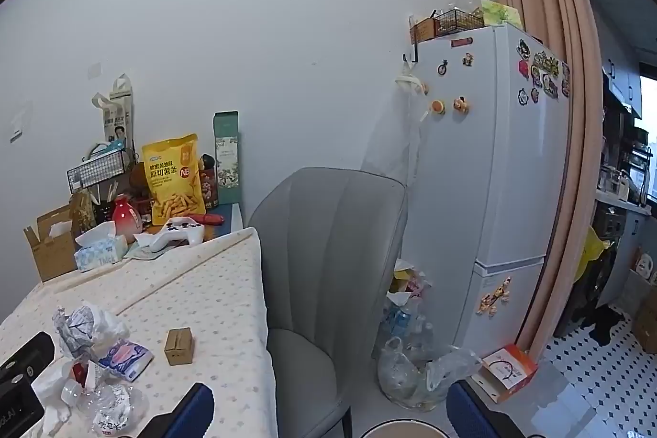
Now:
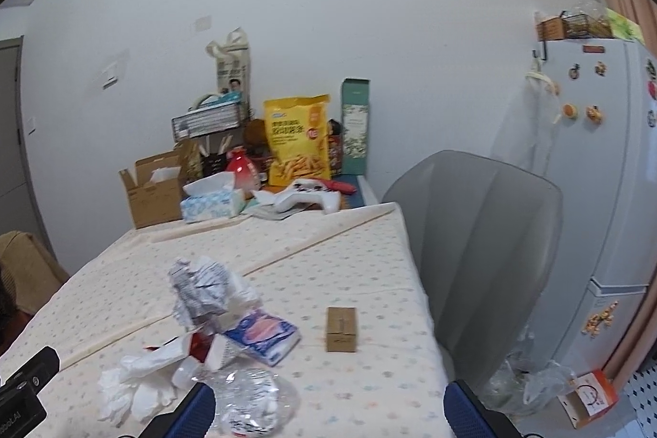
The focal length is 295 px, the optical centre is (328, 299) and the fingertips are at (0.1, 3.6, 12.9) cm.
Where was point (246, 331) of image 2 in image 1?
[112, 357]
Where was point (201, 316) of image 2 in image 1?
[78, 349]
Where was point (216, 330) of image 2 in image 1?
[91, 359]
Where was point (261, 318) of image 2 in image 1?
[123, 345]
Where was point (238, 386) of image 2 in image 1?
[104, 397]
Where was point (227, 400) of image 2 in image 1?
[97, 408]
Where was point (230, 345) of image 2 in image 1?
[98, 368]
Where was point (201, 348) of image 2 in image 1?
[83, 375]
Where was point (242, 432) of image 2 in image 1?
[107, 429]
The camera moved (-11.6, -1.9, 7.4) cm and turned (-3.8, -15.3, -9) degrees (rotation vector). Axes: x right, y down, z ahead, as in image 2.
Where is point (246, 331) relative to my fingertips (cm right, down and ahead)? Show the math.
Same point in image 1: (112, 357)
Lens distortion: too large to triangulate
Estimated depth ≈ 30.7 cm
Right of the camera ≈ -8.8 cm
Down from the camera ≈ 3.4 cm
From the fingertips = (right, down, depth) − fingertips = (-8.8, 3.4, 30.7) − (0.1, 3.6, 12.9) = (-8.9, -0.2, 17.8) cm
Between the fingers? no
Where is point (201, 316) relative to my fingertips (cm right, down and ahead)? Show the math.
Same point in image 1: (78, 349)
Lens distortion: too large to triangulate
Estimated depth ≈ 27.6 cm
Right of the camera ≈ -12.8 cm
Down from the camera ≈ 1.7 cm
From the fingertips = (right, down, depth) − fingertips = (-12.8, 1.7, 27.6) − (0.1, 3.6, 12.9) = (-12.9, -1.9, 14.7) cm
Between the fingers? no
